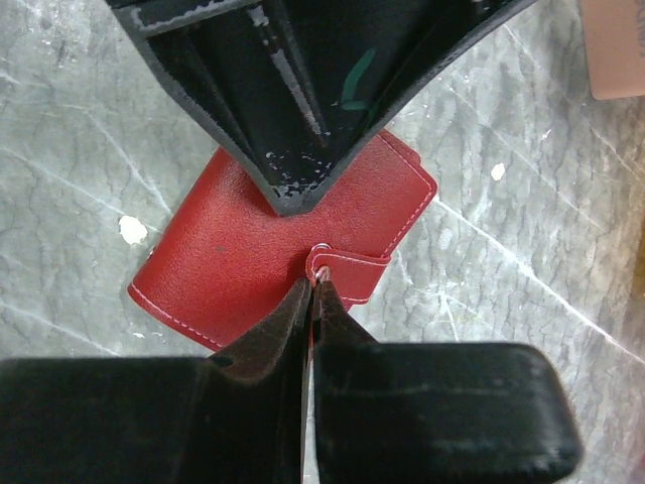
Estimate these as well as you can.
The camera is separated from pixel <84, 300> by 6 in.
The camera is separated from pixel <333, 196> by 6 in.
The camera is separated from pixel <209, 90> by 3 in.
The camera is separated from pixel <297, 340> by 4 in.
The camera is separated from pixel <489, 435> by 1 in.
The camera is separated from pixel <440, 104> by 7 in.
